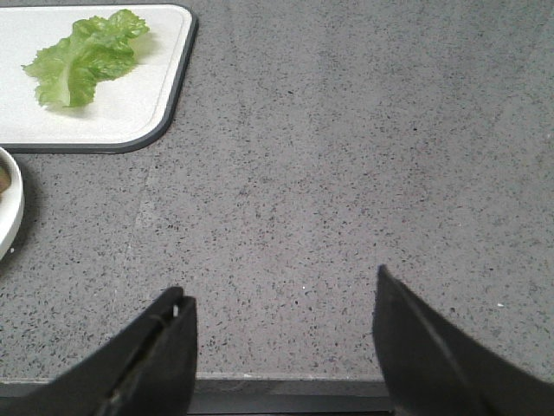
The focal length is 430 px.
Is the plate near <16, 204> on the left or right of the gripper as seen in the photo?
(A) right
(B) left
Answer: B
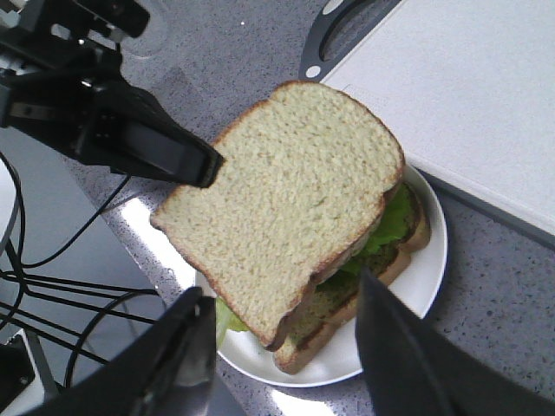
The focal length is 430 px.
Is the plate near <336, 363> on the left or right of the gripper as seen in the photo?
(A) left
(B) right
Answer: B
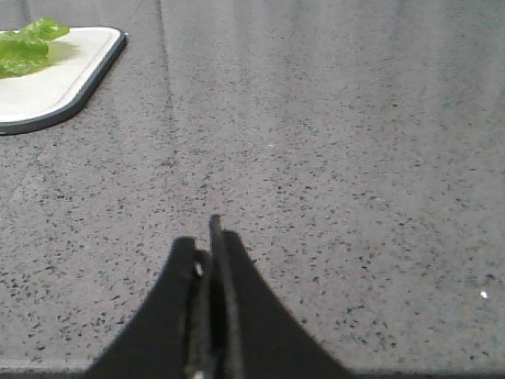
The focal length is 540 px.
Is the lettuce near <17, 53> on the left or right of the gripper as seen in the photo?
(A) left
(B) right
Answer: A
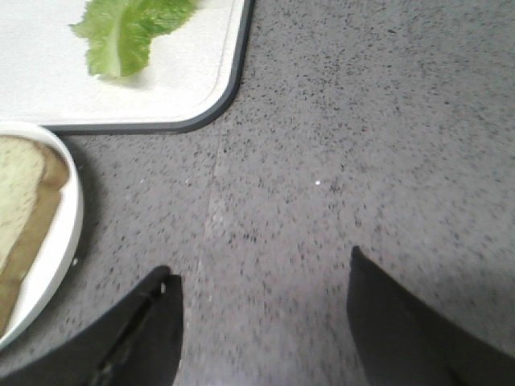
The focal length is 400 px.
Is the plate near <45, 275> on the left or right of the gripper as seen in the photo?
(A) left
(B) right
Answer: A
